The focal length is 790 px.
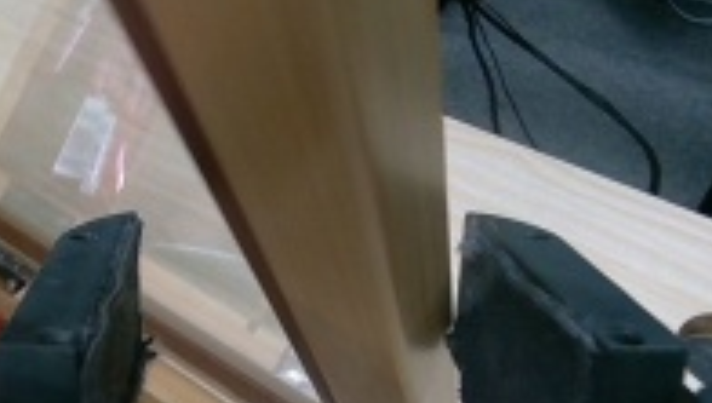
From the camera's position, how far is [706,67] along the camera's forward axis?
175.0 cm

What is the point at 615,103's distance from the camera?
163.7 centimetres

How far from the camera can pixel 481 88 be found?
5.404 feet

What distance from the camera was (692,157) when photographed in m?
1.523

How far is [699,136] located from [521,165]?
4.048 ft

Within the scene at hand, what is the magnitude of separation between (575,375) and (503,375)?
0.65 inches

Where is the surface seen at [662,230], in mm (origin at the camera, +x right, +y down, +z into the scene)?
(153, 15, 430)

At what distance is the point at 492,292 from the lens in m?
0.095

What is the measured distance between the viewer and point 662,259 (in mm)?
413

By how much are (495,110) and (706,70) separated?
0.473 metres

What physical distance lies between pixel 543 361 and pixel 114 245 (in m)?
0.049

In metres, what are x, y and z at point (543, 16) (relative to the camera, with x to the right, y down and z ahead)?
(0.412, -0.418, 1.883)

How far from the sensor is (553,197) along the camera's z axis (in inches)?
17.47

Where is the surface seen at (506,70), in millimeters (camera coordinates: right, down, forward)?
(302, -269, 1705)

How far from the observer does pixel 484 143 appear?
18.69 inches

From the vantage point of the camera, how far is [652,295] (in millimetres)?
395
